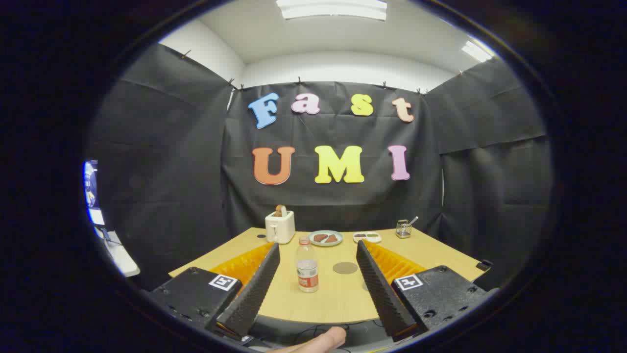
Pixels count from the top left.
quick check: the bottle near x=307, y=264 or the coaster near x=345, y=267 closer to cam?

bottle

Let me know the depth of the table near x=440, y=249. (in metres) Round it.

0.52

which is deeper the spot at pixel x=440, y=256 or the spot at pixel x=313, y=90

spot at pixel x=313, y=90

Report the depth value at the spot at pixel x=217, y=219. (in metres) Round it.

0.98

Looking at this photo, what's the depth of the spot at pixel x=292, y=138, in metres? Round it.

1.15

Give the depth of the spot at pixel x=264, y=119 relative to the camera. (in metres) Round it.

1.16

Work out how far the spot at pixel x=392, y=119 is from the camera's viewpoint. (in metres) Round it.

1.17

